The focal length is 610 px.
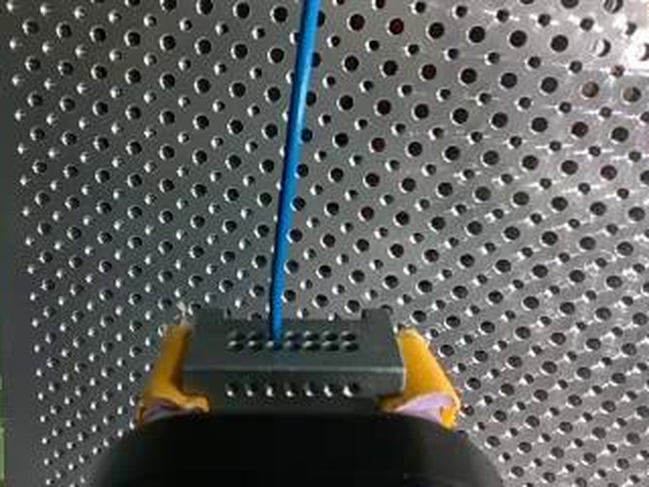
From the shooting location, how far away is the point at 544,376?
37.9cm

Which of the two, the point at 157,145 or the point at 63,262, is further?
the point at 63,262

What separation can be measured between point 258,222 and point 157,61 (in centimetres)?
10.6

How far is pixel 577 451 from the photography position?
1.296ft

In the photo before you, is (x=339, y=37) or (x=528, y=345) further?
(x=528, y=345)

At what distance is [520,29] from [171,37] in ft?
0.59

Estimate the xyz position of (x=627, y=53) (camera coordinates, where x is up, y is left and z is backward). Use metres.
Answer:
(0.092, -0.147, -0.311)

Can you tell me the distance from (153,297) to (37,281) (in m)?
0.08

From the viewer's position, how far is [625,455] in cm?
39.2

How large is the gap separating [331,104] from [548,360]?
199mm

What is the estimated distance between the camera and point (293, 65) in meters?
0.33

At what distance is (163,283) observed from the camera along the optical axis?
0.38 m

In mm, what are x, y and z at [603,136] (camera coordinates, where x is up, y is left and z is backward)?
(54, -142, -326)

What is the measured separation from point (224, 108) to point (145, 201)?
0.08 m

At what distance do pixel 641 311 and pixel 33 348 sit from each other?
1.270 ft

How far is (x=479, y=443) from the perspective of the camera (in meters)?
0.40

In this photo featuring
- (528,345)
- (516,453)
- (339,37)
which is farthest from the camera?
(516,453)

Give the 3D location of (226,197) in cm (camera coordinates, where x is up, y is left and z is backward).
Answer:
(2.7, 5.8, -35.9)

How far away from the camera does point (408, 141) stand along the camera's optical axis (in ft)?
1.10

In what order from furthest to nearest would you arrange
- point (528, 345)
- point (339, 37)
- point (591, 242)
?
1. point (528, 345)
2. point (591, 242)
3. point (339, 37)

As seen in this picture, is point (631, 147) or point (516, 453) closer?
point (631, 147)

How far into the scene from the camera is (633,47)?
31.0cm

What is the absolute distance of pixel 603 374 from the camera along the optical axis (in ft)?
1.23
